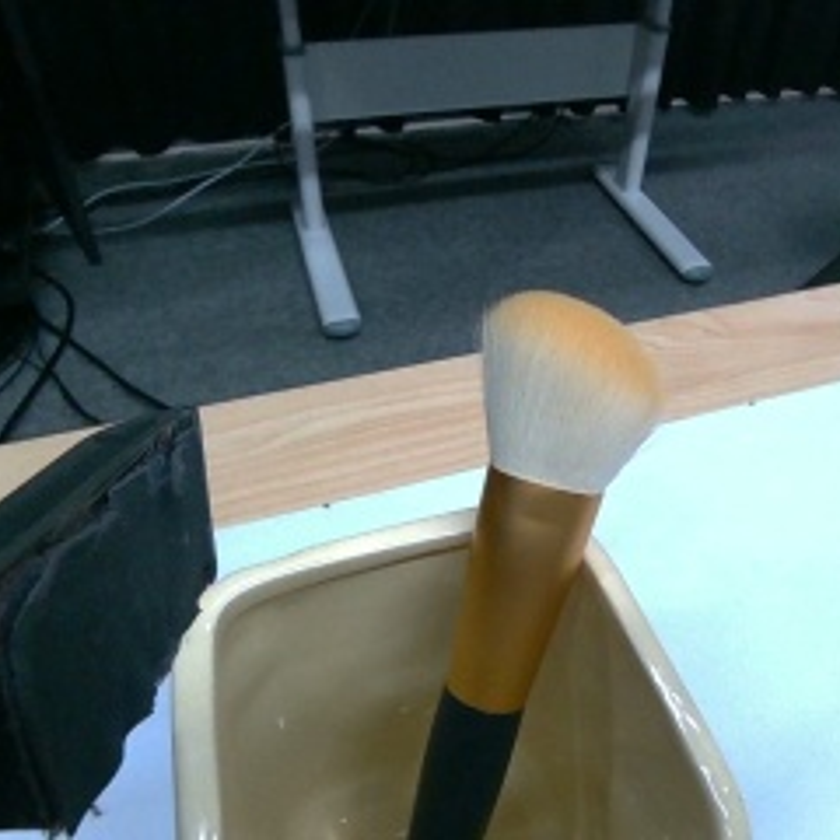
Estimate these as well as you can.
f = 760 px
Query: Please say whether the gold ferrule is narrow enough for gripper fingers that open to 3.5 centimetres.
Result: yes
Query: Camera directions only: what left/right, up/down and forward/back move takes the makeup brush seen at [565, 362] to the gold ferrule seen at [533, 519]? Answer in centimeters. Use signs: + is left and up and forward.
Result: [+0.5, -2.8, +0.9]
